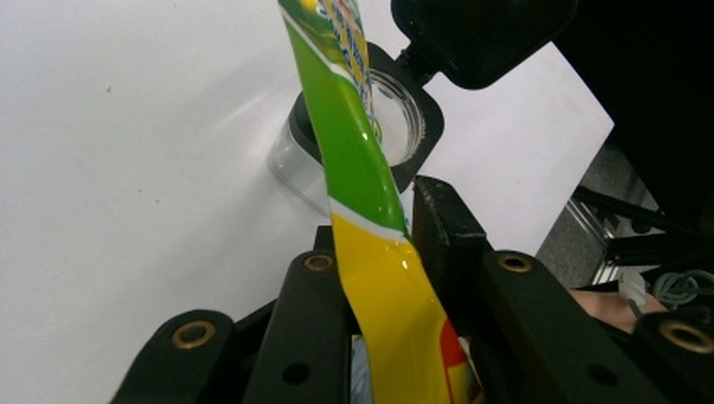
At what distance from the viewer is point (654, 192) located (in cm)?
129.2

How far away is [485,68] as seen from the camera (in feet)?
0.647

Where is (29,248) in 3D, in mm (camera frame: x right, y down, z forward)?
(-174, 25, 192)

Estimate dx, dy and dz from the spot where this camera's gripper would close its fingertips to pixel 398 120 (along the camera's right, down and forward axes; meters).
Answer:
(0.014, -0.049, 0.098)

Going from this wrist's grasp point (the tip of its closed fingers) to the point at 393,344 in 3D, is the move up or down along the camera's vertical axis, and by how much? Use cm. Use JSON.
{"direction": "down", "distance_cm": 2.3}

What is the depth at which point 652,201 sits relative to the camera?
1470 millimetres

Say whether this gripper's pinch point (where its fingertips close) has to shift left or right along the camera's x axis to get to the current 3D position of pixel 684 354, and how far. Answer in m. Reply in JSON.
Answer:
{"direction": "right", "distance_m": 0.042}

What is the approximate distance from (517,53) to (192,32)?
209mm

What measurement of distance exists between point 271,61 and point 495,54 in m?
0.159

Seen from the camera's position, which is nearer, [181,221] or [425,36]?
[425,36]

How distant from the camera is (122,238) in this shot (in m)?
0.210

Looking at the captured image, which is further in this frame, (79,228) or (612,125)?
(612,125)

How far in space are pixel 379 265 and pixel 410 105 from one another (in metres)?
0.157

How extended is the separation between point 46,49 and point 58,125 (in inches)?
1.85

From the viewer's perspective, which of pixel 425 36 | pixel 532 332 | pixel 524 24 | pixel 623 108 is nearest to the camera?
pixel 532 332

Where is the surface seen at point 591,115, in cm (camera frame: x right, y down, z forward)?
(26.1, -9.7, 40.3)

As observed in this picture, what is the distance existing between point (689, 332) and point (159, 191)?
241mm

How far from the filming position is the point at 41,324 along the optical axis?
188mm

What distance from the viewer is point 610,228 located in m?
1.415

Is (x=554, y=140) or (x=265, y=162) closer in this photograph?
(x=265, y=162)

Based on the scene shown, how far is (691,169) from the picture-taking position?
1141mm

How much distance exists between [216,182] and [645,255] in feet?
5.054

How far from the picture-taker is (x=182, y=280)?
218mm

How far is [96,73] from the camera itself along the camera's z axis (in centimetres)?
22.1

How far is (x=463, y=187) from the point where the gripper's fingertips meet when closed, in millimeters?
221

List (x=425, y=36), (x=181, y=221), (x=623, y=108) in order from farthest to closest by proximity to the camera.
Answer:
(x=623, y=108)
(x=181, y=221)
(x=425, y=36)

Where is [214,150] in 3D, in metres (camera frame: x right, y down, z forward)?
(-0.094, -0.034, 0.240)
